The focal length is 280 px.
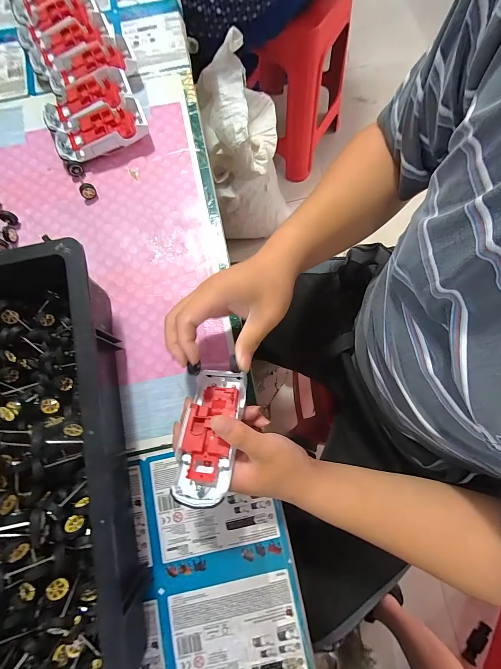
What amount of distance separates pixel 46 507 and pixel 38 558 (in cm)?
4.5

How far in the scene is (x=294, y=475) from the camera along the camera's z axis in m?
0.27

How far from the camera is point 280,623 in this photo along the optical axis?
28.7cm

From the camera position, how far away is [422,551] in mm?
261

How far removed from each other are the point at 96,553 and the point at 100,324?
9.23 inches

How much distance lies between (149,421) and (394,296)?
0.32m

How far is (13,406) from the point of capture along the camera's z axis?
11.19 inches

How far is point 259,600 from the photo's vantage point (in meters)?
0.29

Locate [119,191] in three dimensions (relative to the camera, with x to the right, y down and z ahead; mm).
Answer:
(-185, -201, 420)

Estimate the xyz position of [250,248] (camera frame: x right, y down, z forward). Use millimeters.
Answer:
(5, -338, 1152)

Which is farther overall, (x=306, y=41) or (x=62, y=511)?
(x=306, y=41)

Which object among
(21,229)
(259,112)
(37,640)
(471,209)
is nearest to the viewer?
(471,209)

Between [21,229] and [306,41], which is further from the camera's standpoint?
[306,41]

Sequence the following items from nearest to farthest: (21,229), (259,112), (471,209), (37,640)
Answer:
(471,209)
(37,640)
(21,229)
(259,112)

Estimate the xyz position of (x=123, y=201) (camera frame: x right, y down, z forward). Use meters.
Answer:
(-0.177, -0.185, 0.414)

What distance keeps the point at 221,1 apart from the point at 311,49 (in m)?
0.28

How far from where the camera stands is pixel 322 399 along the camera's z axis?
576mm

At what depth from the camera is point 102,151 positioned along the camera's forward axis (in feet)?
1.37

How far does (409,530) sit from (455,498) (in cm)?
6.6

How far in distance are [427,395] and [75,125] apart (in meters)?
0.57

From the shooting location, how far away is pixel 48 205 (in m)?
0.42

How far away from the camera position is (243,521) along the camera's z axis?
12.35 inches

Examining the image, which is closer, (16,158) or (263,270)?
(263,270)
